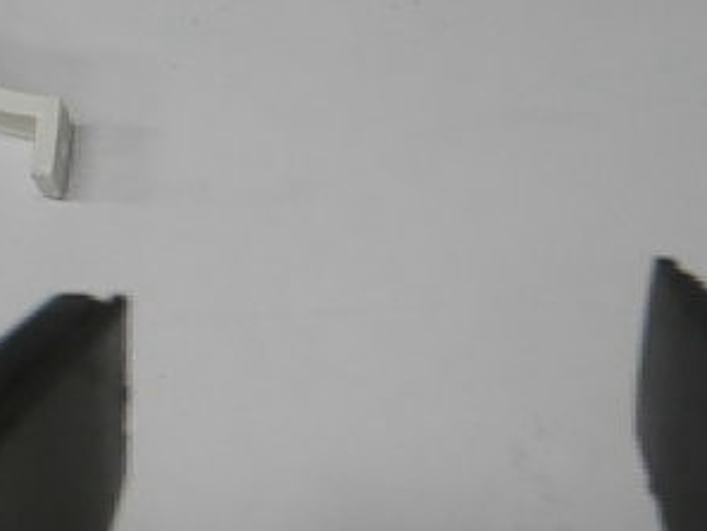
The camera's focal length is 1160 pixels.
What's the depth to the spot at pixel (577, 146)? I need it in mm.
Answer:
319
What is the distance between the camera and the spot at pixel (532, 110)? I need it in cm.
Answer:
32.1
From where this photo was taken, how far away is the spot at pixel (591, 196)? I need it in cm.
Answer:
31.6
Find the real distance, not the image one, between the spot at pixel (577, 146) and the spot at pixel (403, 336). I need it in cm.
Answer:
7.2
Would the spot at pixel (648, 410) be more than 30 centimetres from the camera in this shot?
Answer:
No
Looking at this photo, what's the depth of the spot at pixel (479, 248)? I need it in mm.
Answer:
311
